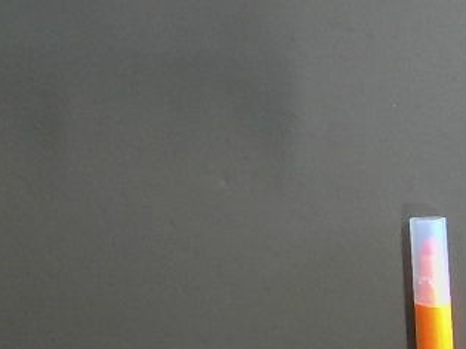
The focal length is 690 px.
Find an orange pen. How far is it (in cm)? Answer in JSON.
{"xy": [426, 231], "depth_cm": 29.5}
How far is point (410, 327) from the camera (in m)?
0.30
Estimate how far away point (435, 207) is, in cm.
30.2
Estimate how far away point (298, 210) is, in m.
0.30
